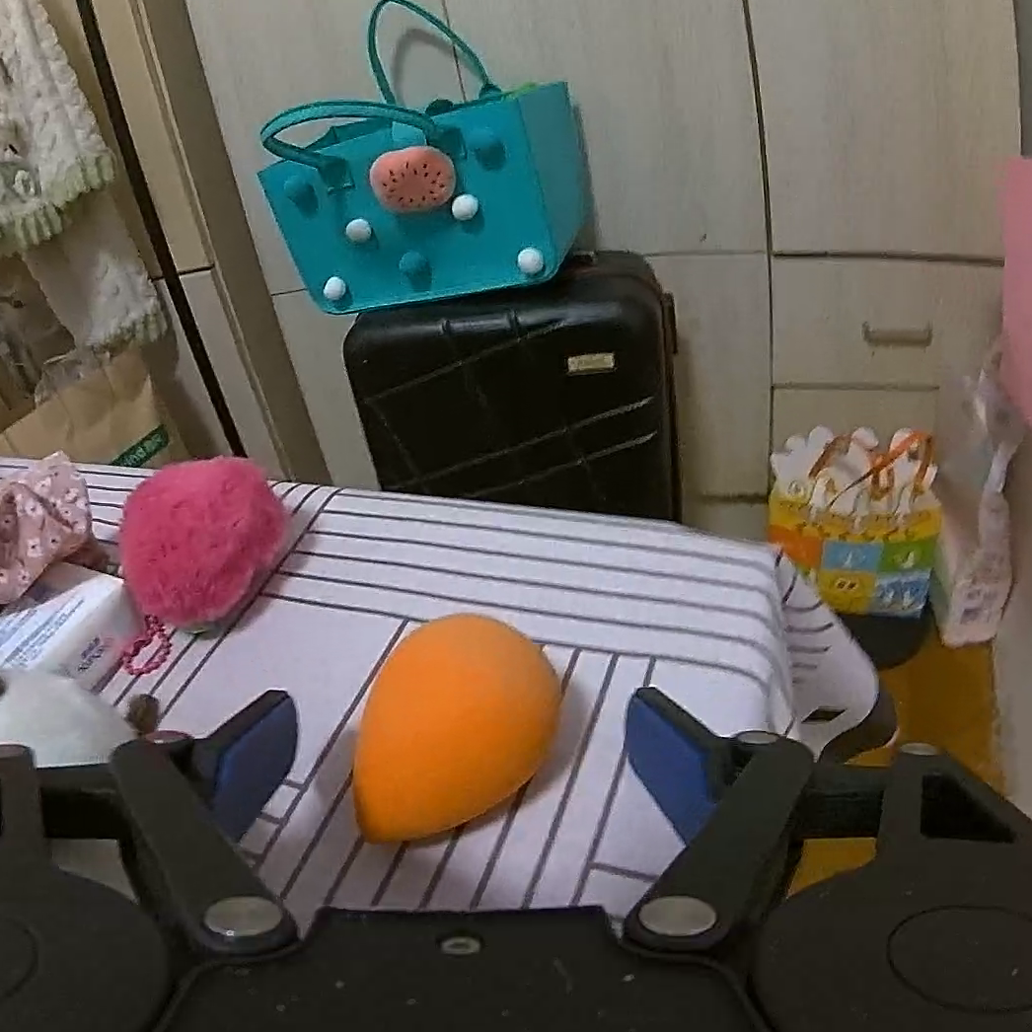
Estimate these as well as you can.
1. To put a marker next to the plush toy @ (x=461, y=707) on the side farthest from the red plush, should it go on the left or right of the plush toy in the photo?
right
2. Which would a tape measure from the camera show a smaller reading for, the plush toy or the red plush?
the plush toy
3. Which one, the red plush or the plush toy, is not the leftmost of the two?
the plush toy
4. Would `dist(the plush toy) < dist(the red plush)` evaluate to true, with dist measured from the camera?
yes
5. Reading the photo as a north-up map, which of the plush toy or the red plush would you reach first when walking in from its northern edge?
the red plush
